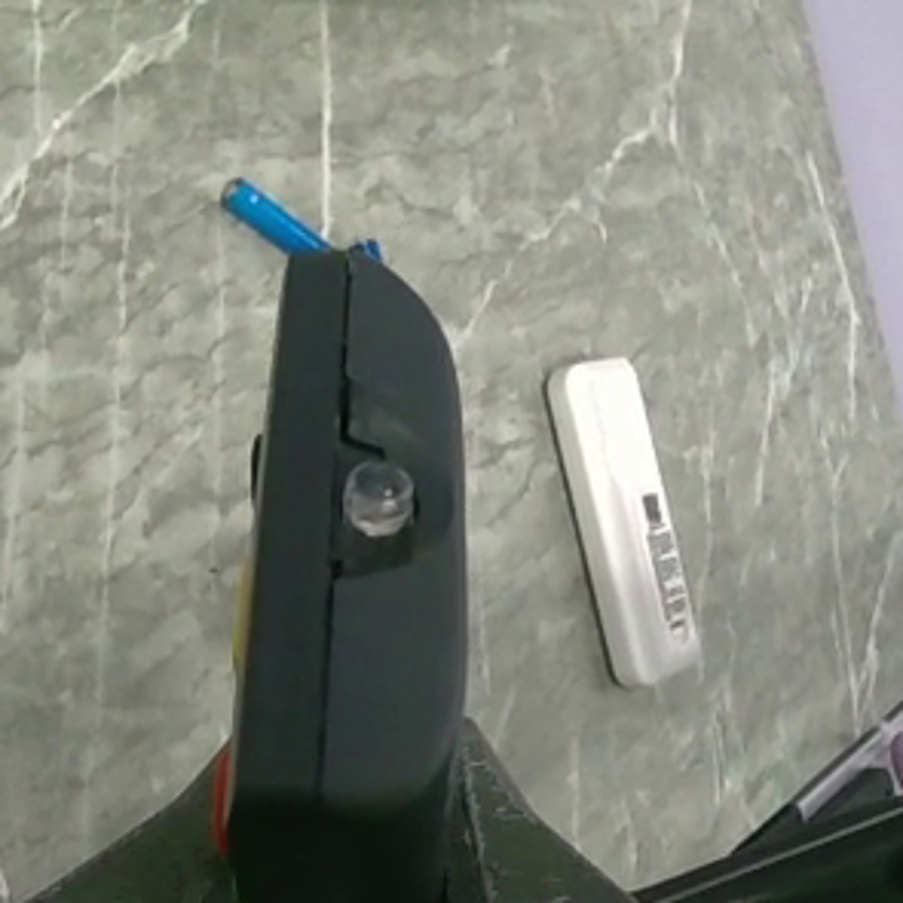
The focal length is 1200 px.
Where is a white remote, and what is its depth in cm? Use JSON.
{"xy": [607, 454], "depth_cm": 47.4}
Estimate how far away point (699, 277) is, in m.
0.57
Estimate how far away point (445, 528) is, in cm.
7.7
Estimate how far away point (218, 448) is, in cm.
36.7
